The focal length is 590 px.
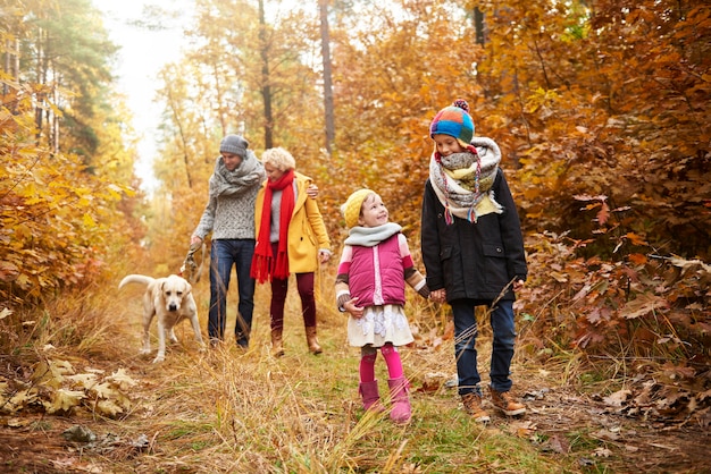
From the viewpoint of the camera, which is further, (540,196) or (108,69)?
(108,69)

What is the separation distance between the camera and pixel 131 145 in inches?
1335

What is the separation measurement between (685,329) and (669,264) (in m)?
0.61

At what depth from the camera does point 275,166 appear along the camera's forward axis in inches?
234

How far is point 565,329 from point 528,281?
68 cm

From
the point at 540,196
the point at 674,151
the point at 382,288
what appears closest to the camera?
the point at 382,288

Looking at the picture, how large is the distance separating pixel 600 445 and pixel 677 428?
0.49m

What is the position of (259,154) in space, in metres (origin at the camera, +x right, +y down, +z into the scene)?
(-3.62, -3.11, 22.19)

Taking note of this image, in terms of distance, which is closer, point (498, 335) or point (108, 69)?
point (498, 335)

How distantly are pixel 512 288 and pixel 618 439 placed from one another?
41.5 inches

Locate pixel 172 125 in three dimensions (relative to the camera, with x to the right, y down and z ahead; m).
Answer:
(-9.29, -5.66, 29.78)

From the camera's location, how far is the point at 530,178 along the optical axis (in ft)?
20.0

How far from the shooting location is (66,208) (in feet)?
16.1

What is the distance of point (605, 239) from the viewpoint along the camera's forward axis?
5.80 m

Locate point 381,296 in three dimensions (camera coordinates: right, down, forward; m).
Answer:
(0.16, 0.37, 3.67)

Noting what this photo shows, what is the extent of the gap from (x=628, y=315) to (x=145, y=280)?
5.13 metres

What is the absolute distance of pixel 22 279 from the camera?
15.7 ft

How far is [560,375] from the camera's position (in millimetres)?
4652

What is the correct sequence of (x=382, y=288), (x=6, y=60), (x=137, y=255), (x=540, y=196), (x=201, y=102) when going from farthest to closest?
(x=201, y=102) → (x=137, y=255) → (x=6, y=60) → (x=540, y=196) → (x=382, y=288)

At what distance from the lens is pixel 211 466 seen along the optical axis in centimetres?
283

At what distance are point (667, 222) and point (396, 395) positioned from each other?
2935mm

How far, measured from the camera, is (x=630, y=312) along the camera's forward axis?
372 centimetres

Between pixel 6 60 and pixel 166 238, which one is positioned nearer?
pixel 6 60
